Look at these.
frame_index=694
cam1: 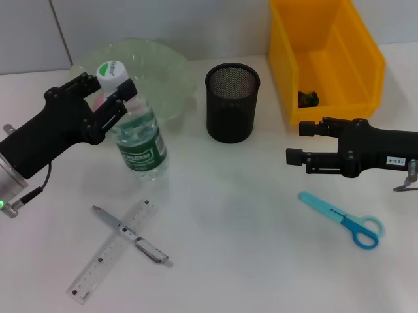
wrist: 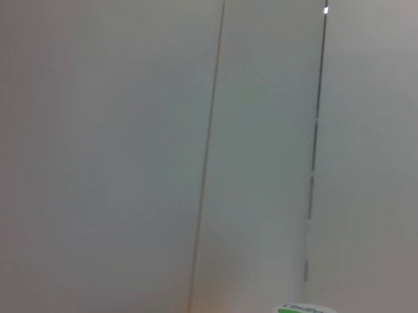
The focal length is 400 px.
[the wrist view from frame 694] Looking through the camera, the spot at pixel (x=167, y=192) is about 51.3 cm away.
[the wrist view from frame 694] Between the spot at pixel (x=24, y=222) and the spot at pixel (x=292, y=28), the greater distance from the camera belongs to the spot at pixel (x=292, y=28).
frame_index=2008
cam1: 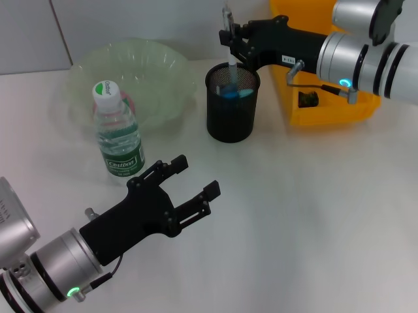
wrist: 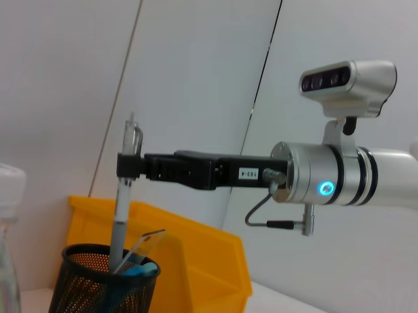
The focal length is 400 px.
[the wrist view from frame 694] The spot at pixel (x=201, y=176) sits 57.0 cm from the camera.
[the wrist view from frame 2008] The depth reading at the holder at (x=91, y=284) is 30.1 cm.
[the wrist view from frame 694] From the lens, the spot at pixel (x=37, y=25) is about 37.1 cm away.
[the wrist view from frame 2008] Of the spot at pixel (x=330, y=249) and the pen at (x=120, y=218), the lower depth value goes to the pen at (x=120, y=218).
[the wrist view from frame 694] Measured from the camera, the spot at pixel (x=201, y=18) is 56.8 cm away.
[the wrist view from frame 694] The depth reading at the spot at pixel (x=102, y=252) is 43.2 cm.
